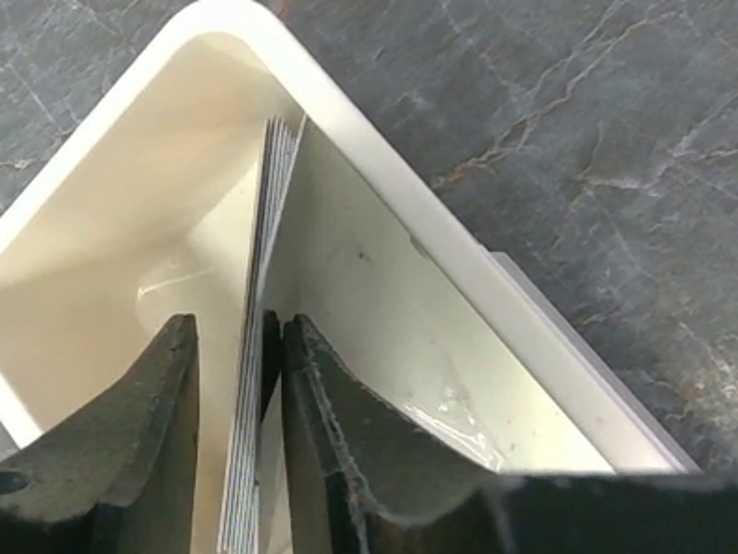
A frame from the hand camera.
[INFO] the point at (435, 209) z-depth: 13.5 centimeters
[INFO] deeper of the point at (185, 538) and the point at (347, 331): the point at (347, 331)
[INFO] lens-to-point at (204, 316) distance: 21.2 centimeters
